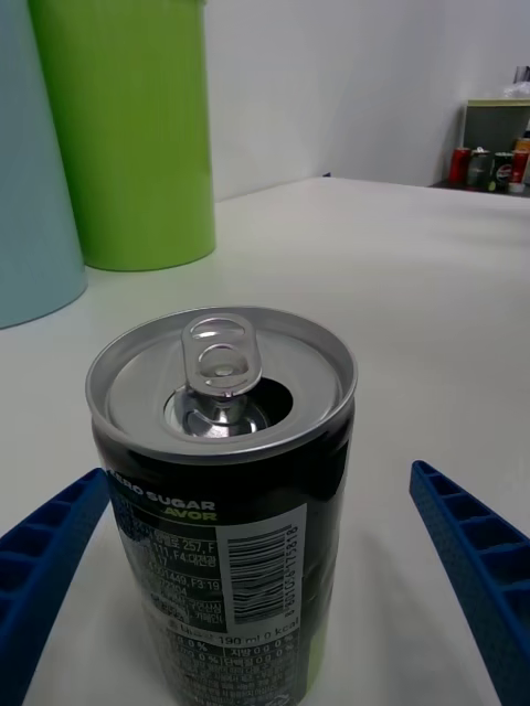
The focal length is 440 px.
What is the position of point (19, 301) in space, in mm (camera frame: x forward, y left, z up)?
(329, 186, 41)

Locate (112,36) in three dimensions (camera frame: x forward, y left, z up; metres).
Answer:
(0.328, 0.115, 0.243)

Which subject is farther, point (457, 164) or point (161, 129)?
point (457, 164)

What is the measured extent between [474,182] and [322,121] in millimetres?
791

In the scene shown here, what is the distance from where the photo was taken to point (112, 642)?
13.9 centimetres

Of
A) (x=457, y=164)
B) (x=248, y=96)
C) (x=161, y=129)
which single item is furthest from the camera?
(x=457, y=164)

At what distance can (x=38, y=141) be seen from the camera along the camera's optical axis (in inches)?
12.18

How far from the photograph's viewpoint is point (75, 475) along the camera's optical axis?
203mm

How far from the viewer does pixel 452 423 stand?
0.738 feet

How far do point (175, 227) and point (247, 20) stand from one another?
403mm

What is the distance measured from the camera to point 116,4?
0.32 metres

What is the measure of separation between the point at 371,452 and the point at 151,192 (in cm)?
31.1

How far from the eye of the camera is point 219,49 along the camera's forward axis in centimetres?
58.9

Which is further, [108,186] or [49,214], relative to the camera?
[108,186]

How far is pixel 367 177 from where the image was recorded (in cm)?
103.8

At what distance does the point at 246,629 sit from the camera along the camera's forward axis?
3.54 inches

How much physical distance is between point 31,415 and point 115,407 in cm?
19.3

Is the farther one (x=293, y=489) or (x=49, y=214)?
(x=49, y=214)

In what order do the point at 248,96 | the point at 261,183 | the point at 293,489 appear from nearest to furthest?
the point at 293,489
the point at 248,96
the point at 261,183

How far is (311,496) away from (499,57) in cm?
195.3

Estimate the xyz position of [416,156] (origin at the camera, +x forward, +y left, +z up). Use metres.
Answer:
(1.222, -0.435, 0.565)

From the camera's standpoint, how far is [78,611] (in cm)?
14.8

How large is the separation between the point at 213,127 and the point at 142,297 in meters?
0.38
